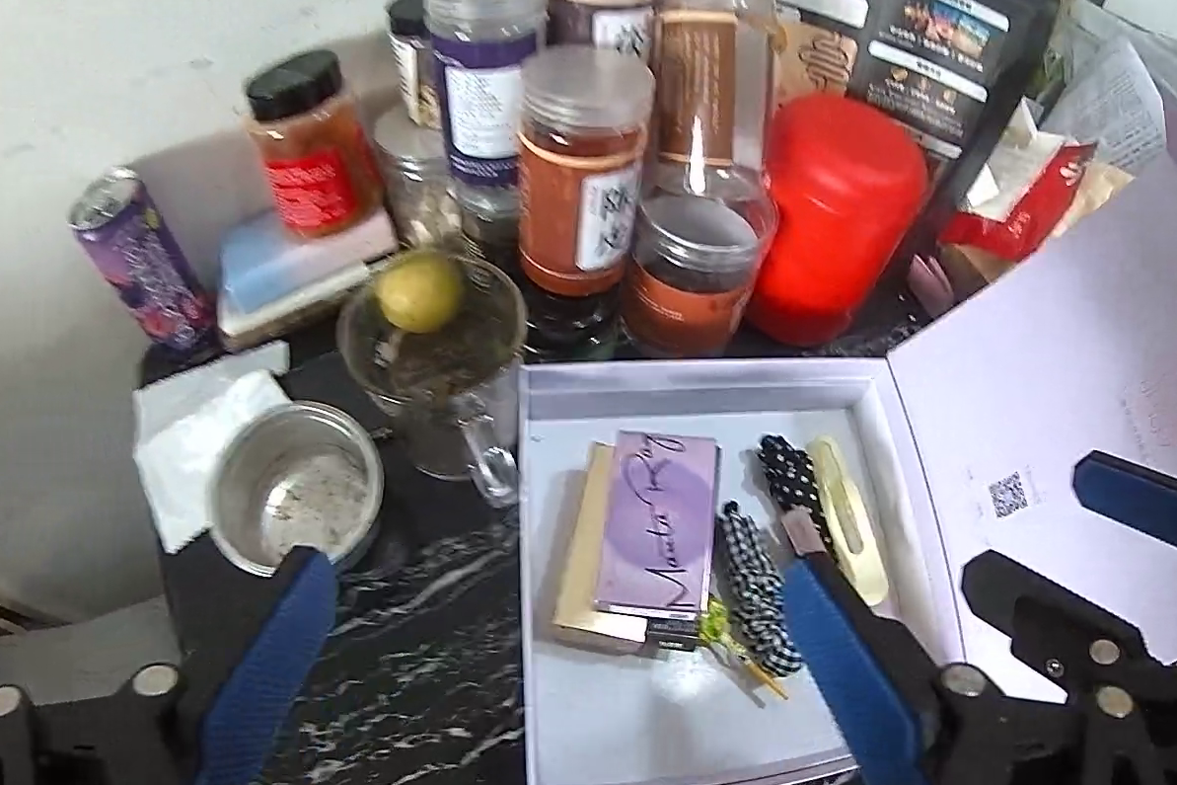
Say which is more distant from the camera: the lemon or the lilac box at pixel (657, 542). The lemon
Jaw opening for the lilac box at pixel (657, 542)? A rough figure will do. ~51 mm
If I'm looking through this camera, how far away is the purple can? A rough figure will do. ~278 mm
